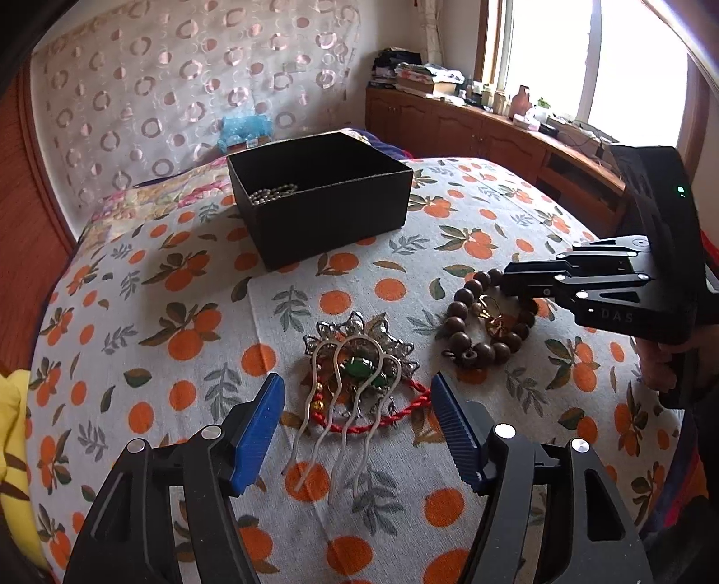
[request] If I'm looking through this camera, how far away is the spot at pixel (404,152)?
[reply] Approximately 119.6 cm.
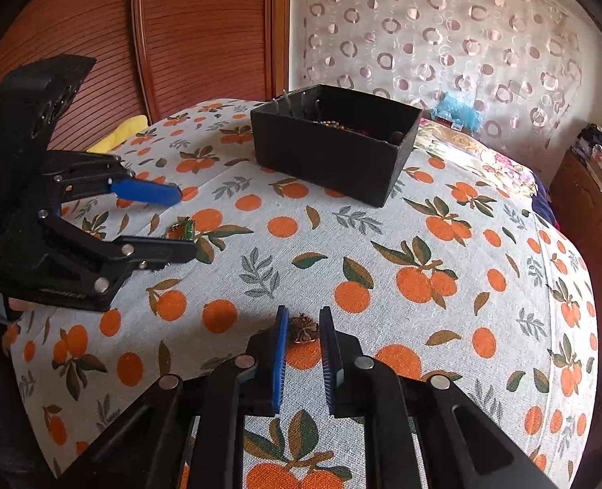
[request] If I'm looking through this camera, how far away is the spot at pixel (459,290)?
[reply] Approximately 14.0 cm.
